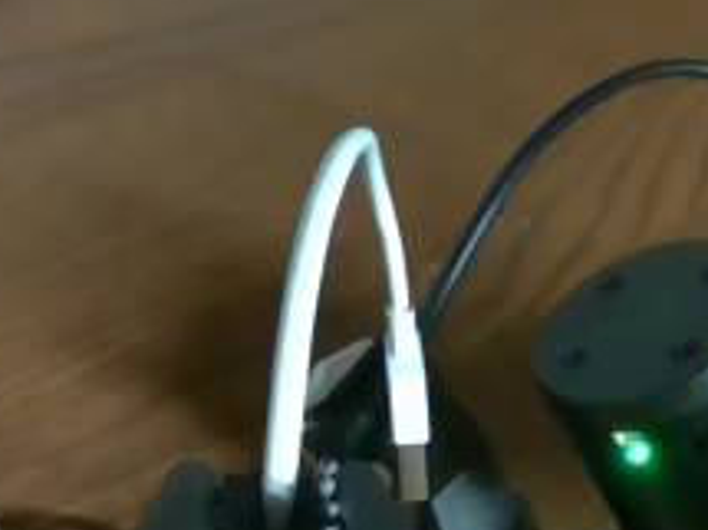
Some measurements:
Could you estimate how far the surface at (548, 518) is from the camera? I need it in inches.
It's 18.6 inches away.
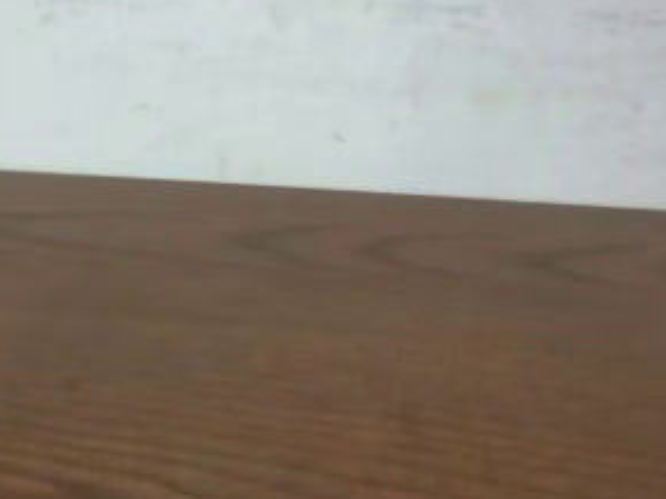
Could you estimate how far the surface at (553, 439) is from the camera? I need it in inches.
It's 15.0 inches away.
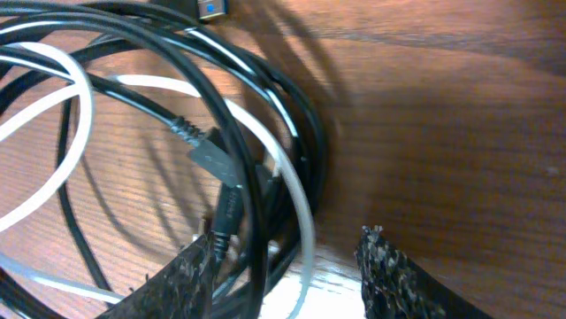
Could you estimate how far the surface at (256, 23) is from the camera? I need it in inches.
It's 4.4 inches away.
